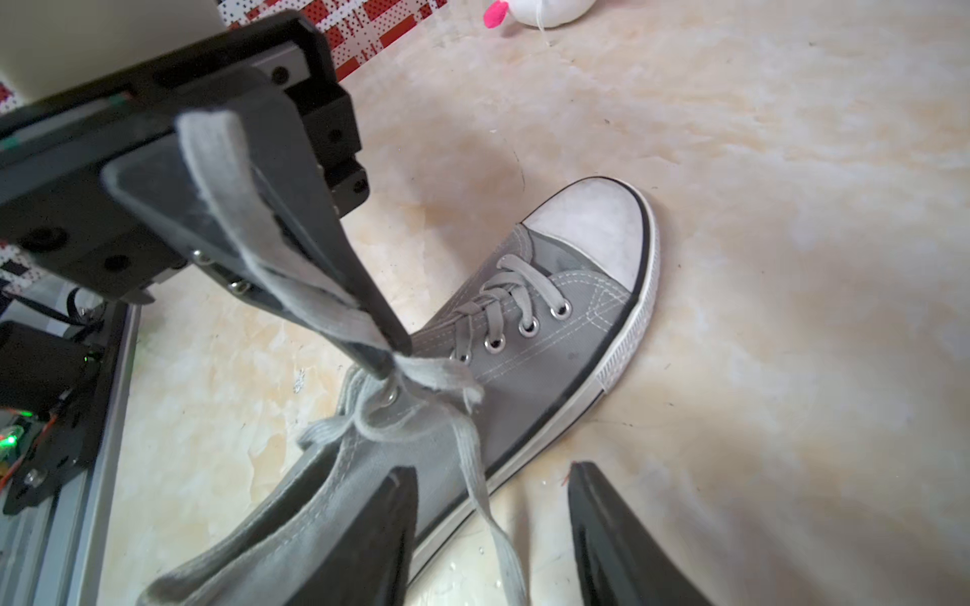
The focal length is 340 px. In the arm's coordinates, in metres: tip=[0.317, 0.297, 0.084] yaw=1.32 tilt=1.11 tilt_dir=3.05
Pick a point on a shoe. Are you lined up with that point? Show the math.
Shoe: pixel (543, 320)
Going straight down, the gripper lands at: (536, 518)
Error right in the image ~ 0.016 m
Error up in the image ~ 0.067 m
Image right, in the arm's axes = (cos(yaw), sin(yaw)) = (cos(1.32), sin(1.32)) = (0.248, 0.969)
Image up, in the arm's axes = (-sin(yaw), cos(yaw)) = (-0.969, 0.248)
Move = error right * image right + error up * image up = 0.016 * (0.248, 0.969) + 0.067 * (-0.969, 0.248) = (-0.061, 0.032) m
Target = tip + move = (0.317, 0.297) + (-0.061, 0.032) = (0.256, 0.329) m
Distance to move = sqrt((-0.061)**2 + 0.032**2) = 0.069 m
Lined up (within 0.02 m)? 0.069 >= 0.02, so no
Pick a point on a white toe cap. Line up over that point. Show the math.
White toe cap: pixel (594, 215)
Going straight down, the gripper lands at: (536, 518)
Error right in the image ~ 0.047 m
Error up in the image ~ 0.120 m
Image right, in the arm's axes = (cos(yaw), sin(yaw)) = (cos(1.32), sin(1.32)) = (0.248, 0.969)
Image up, in the arm's axes = (-sin(yaw), cos(yaw)) = (-0.969, 0.248)
Move = error right * image right + error up * image up = 0.047 * (0.248, 0.969) + 0.120 * (-0.969, 0.248) = (-0.105, 0.075) m
Target = tip + move = (0.317, 0.297) + (-0.105, 0.075) = (0.212, 0.372) m
Distance to move = sqrt((-0.105)**2 + 0.075**2) = 0.129 m
Lined up before the move (within 0.02 m)? 0.129 >= 0.02, so no
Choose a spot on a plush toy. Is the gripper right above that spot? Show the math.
Plush toy: pixel (540, 19)
Going straight down, the gripper lands at: (536, 518)
Error right in the image ~ 0.040 m
Error up in the image ~ 0.396 m
Image right, in the arm's axes = (cos(yaw), sin(yaw)) = (cos(1.32), sin(1.32)) = (0.248, 0.969)
Image up, in the arm's axes = (-sin(yaw), cos(yaw)) = (-0.969, 0.248)
Move = error right * image right + error up * image up = 0.040 * (0.248, 0.969) + 0.396 * (-0.969, 0.248) = (-0.374, 0.137) m
Target = tip + move = (0.317, 0.297) + (-0.374, 0.137) = (-0.057, 0.434) m
Distance to move = sqrt((-0.374)**2 + 0.137**2) = 0.398 m
Lined up (within 0.02 m)? 0.398 >= 0.02, so no
